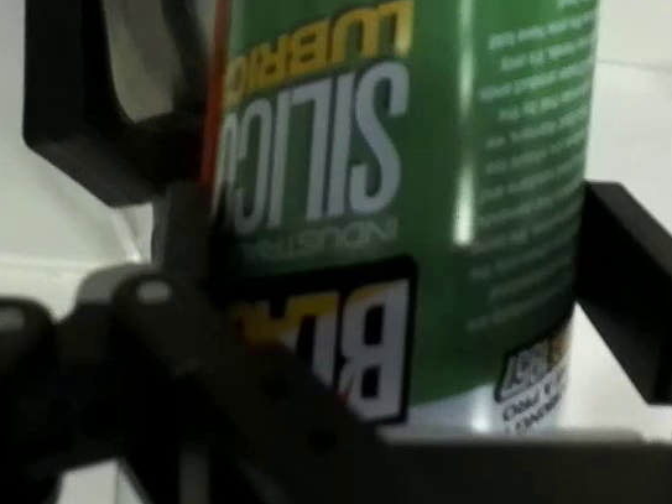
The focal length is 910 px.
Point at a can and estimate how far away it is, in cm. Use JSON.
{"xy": [399, 123], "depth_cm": 12.8}
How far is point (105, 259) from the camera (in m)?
0.455
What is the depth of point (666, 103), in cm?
58.3
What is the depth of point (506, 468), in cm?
9.2
